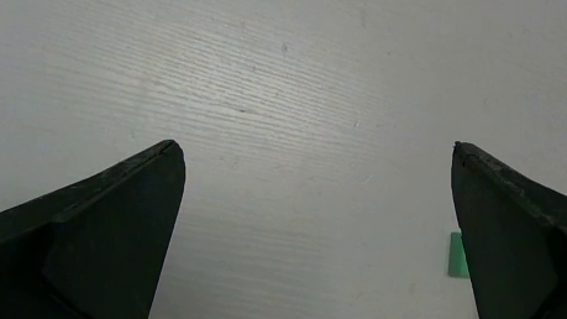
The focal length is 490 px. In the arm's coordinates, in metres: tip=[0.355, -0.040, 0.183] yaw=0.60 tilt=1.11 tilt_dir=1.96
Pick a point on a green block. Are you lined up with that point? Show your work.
Green block: pixel (456, 266)
Where the gripper would land if lowered straight down: (221, 171)
Error right in the image: about 0.173 m
Error up in the image: about -0.068 m
Image right, in the arm's axes = (cos(yaw), sin(yaw)) = (cos(0.60), sin(0.60)) = (0.825, 0.565)
Image up, in the arm's axes = (-sin(yaw), cos(yaw)) = (-0.565, 0.825)
Move = error right * image right + error up * image up = 0.173 * (0.825, 0.565) + (-0.068) * (-0.565, 0.825) = (0.181, 0.042) m
Goal = tip + move = (0.355, -0.040) + (0.181, 0.042) = (0.536, 0.002) m
Length of the move = sqrt(0.181^2 + 0.042^2) = 0.186 m
Lined up (within 0.02 m)? 0.186 >= 0.02, so no
